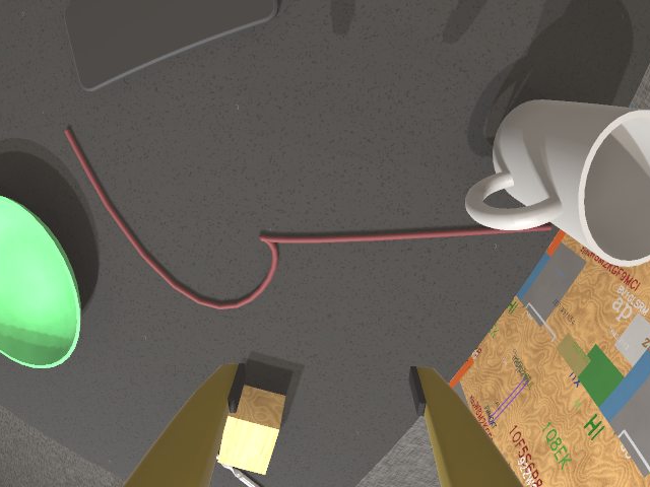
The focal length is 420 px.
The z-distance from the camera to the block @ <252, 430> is 28.7cm.
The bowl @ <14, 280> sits 29.6cm from the camera.
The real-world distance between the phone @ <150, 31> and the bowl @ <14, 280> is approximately 24.0cm.
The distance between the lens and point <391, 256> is 27.8cm.
